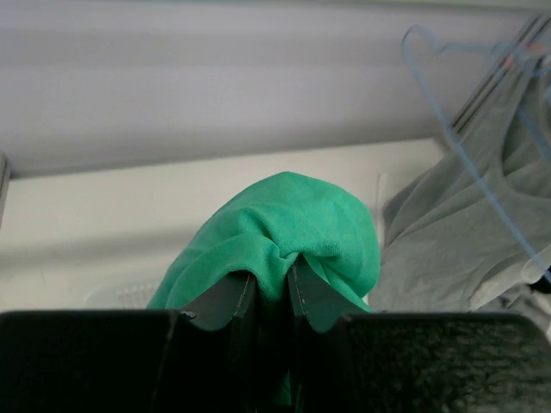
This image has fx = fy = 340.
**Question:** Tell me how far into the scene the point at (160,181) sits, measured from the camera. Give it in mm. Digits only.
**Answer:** 693

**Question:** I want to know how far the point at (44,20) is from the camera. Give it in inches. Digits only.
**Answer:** 18.3

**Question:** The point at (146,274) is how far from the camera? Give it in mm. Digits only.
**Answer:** 580

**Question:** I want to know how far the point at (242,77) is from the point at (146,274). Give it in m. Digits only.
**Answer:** 0.399

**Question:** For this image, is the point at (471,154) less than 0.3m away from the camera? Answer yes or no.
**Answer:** no

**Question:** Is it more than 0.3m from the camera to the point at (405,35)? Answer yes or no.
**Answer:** yes

